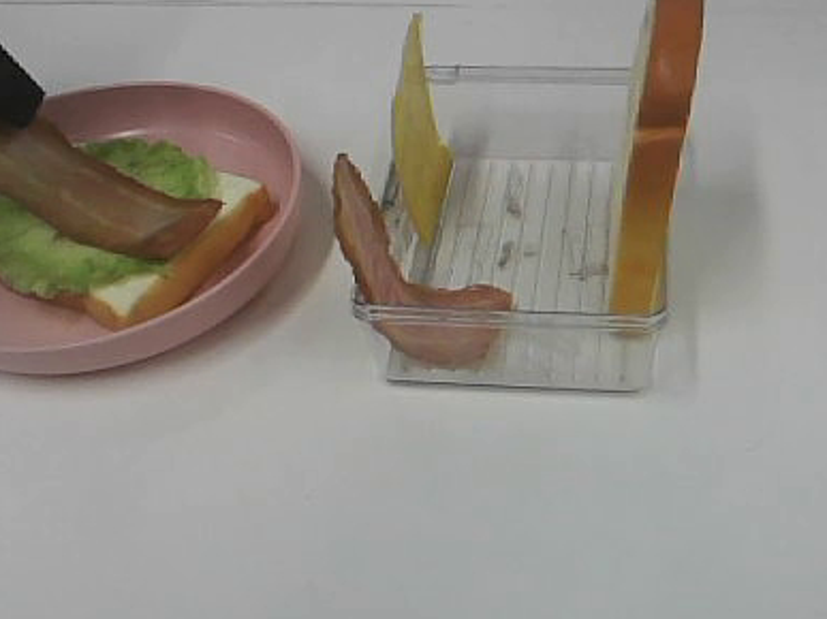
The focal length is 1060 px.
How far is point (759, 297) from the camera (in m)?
0.506
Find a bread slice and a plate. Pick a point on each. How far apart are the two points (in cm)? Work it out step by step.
Bread slice: at (129, 302), depth ≈ 48.8 cm
Plate: at (1, 329), depth ≈ 50.5 cm
Difference in the image plane ≈ 6.6 cm
Depth difference = 50.5 - 48.8 = 1.7 cm
Straight-line distance = √(difference in the image plane² + depth difference²) = √(6.6² + 1.7²) = 6.8 cm
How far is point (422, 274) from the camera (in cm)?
52.6
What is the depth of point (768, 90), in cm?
61.3
